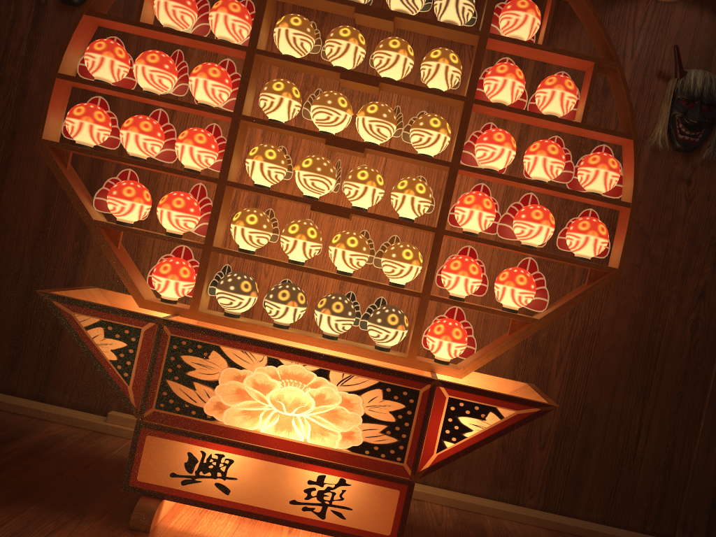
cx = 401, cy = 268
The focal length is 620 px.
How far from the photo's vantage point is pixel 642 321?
267 centimetres

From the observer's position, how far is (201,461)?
1903 mm

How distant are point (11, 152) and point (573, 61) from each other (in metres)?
2.31

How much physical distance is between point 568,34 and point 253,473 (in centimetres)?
215

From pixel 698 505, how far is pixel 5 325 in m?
3.07

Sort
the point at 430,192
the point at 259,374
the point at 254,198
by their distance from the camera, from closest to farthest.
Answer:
the point at 259,374, the point at 430,192, the point at 254,198

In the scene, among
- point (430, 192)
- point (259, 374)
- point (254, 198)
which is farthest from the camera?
point (254, 198)

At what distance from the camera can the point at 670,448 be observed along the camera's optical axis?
8.79 feet

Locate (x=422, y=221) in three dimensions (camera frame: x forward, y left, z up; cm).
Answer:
(265, -9, 20)

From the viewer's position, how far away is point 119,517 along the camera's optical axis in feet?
6.20

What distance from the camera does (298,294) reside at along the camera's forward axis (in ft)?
6.71

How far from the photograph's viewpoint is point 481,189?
2152 millimetres

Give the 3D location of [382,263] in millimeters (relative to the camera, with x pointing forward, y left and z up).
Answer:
(2065, 64, 15)

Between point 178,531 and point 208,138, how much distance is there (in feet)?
4.06

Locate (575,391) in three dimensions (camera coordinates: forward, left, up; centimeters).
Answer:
(267, -75, -53)

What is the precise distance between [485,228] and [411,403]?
2.05ft

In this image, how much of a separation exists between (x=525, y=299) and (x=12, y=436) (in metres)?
1.94

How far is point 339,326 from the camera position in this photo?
2.03 m

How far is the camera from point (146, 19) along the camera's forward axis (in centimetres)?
205

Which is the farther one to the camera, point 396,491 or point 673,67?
point 673,67

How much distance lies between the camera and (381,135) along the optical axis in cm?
205

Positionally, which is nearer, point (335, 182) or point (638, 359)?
point (335, 182)

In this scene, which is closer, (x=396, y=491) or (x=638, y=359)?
(x=396, y=491)
